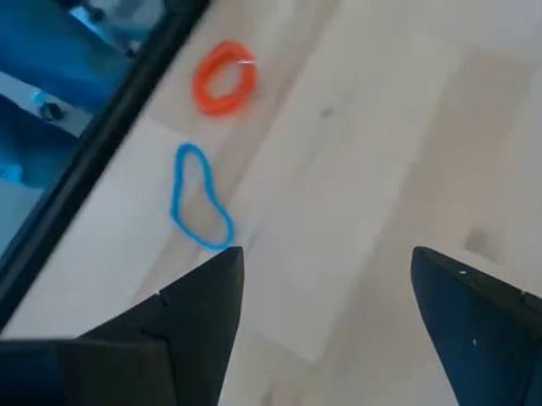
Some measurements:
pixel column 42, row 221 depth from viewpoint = 26.1 centimeters
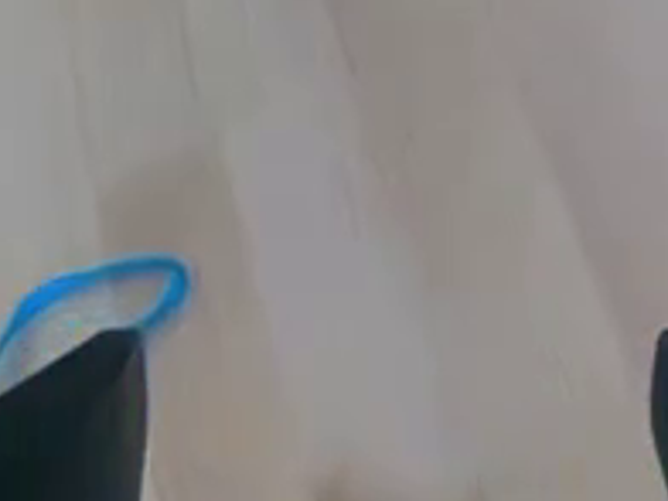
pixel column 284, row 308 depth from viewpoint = 33.2 centimeters
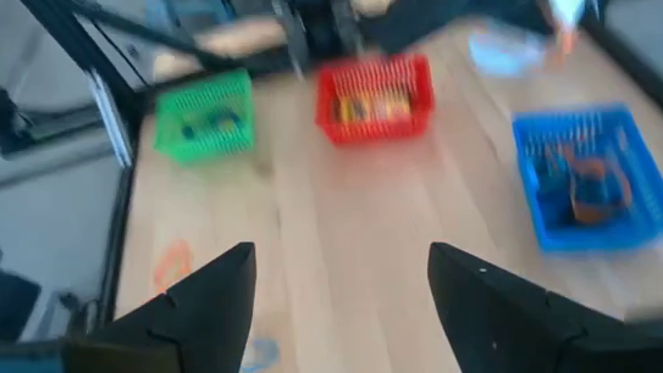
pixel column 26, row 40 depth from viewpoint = 289.4 centimeters
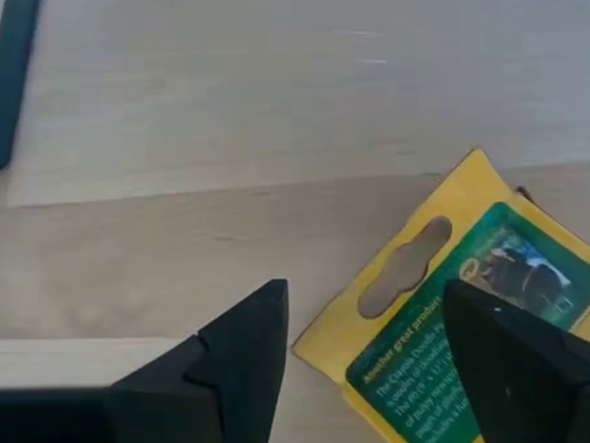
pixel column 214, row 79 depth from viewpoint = 15.9 centimeters
